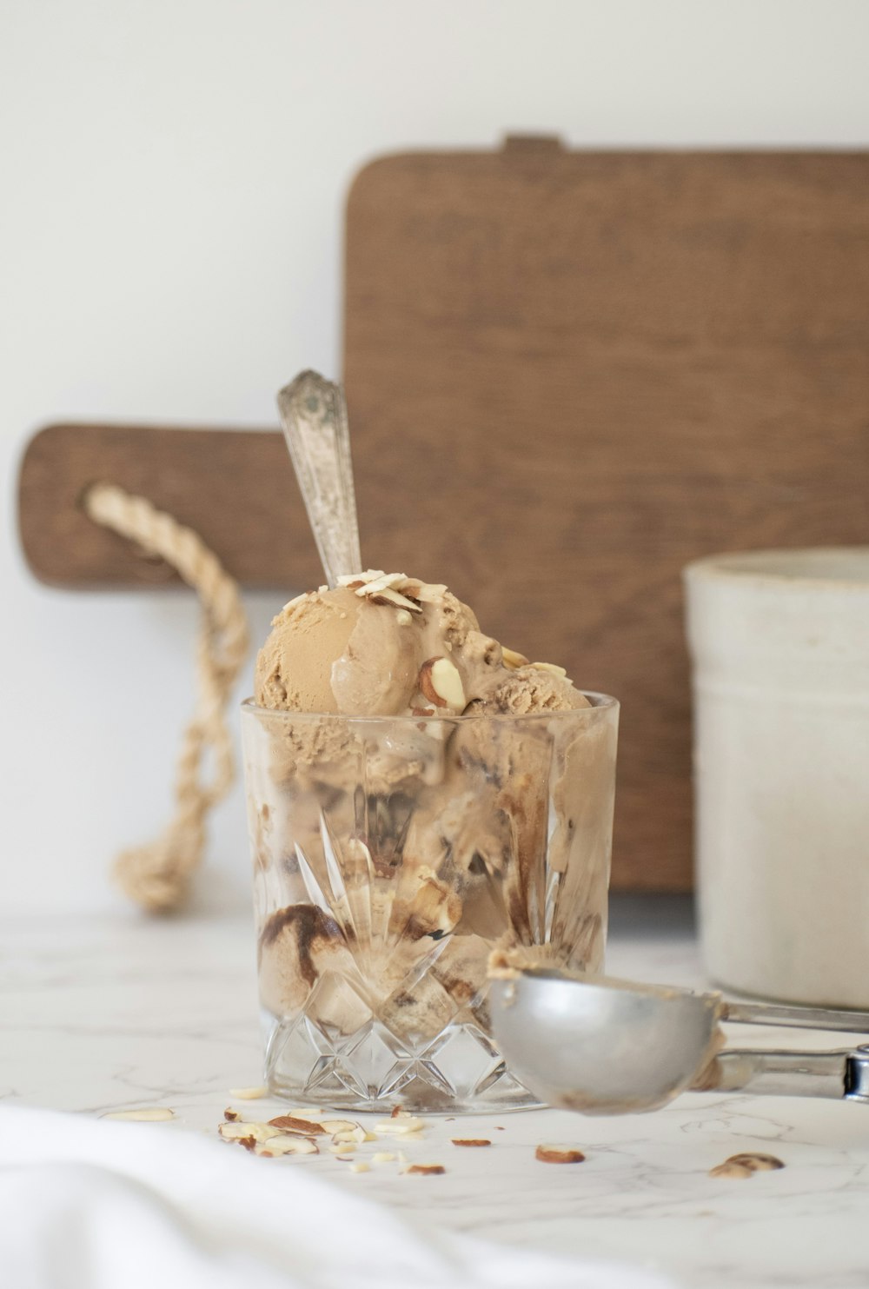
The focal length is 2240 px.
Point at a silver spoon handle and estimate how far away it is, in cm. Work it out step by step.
Location: (324, 467)
Opposite edges: (303, 371), (344, 573)
Apparent size = sqrt((344 - 303)^2 + (573 - 371)^2) = 206 px
True size ≈ 4.6 cm
Depth = focal length * true size / apparent size = 2240 * 4.6 / 206 = 50.0 cm
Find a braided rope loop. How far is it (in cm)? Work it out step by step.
Location: (215, 685)
Opposite edges: (169, 514), (181, 901)
Apparent size = sqrt((181 - 169)^2 + (901 - 514)^2) = 387 px
True size ≈ 10.7 cm
Depth = focal length * true size / apparent size = 2240 * 10.7 / 387 = 61.9 cm
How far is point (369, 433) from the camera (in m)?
0.613
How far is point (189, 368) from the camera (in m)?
0.644
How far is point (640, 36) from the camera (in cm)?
64.4
